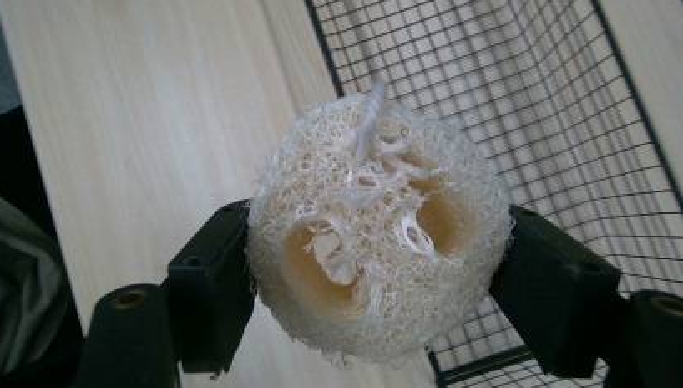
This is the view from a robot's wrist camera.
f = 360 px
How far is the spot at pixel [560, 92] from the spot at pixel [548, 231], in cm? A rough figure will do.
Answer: 24 cm
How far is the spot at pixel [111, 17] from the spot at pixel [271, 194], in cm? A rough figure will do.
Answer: 32 cm
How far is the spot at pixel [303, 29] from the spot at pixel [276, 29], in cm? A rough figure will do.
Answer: 2 cm
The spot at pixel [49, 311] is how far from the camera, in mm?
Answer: 367 mm
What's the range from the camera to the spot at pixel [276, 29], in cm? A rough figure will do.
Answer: 29 cm
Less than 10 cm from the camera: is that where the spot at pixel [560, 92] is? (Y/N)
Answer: N
